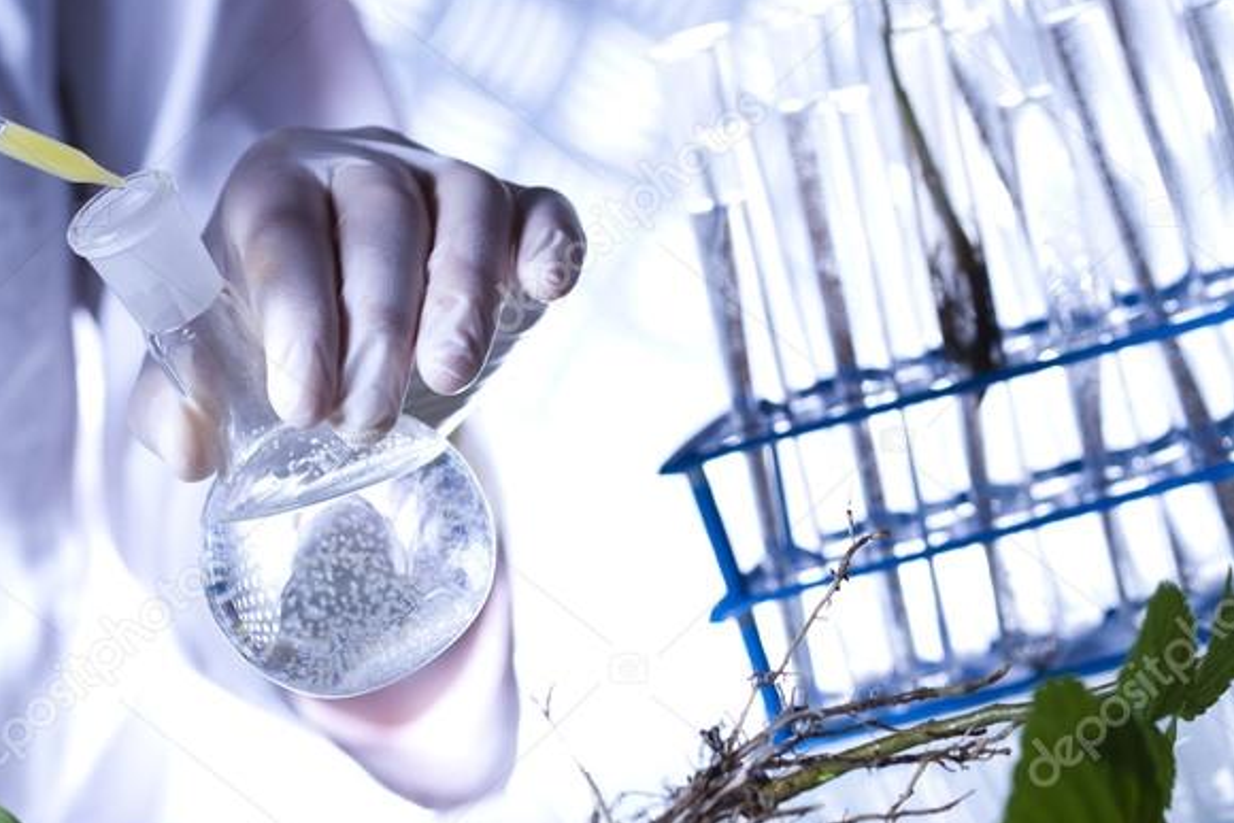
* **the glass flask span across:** 3.1 inches
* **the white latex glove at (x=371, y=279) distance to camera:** 31.3 inches
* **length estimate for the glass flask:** 5.1 inches
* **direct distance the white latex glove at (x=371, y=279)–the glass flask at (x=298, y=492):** 3.8 inches
